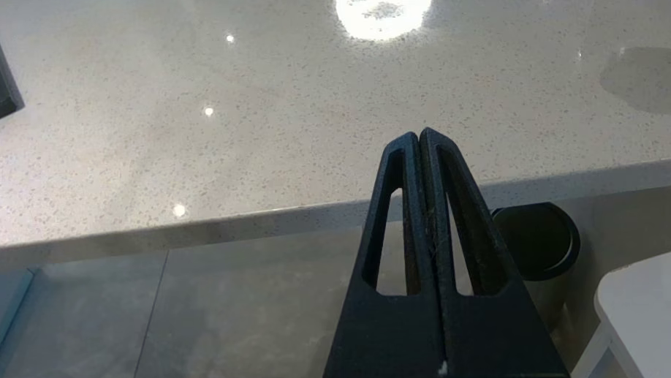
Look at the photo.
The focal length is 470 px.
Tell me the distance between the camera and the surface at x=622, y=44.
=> Around 45.4cm.
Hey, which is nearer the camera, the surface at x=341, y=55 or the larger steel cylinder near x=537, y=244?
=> The surface at x=341, y=55.
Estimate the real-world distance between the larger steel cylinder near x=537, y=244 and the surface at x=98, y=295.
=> Around 118.6cm.
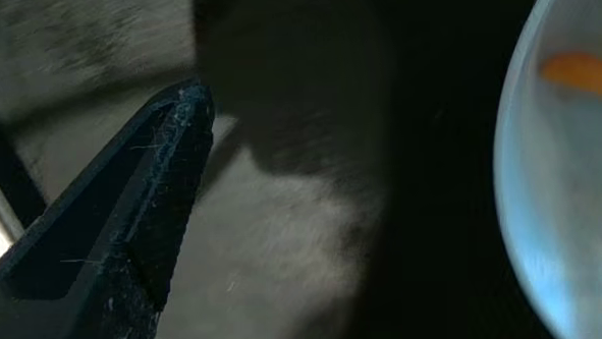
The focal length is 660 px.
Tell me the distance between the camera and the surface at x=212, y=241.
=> Around 19.4cm.
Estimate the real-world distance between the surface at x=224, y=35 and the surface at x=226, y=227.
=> Around 5.5cm.
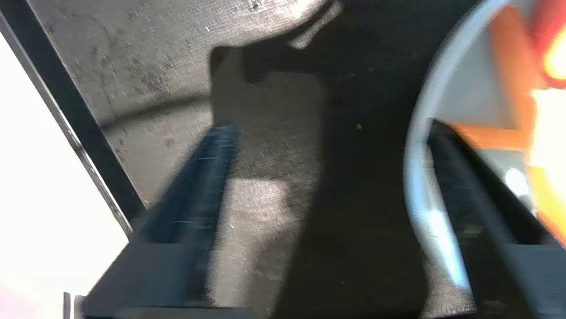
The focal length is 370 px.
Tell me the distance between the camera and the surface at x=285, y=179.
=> Around 17.0cm.
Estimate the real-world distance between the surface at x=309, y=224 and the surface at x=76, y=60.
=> Around 12.3cm.
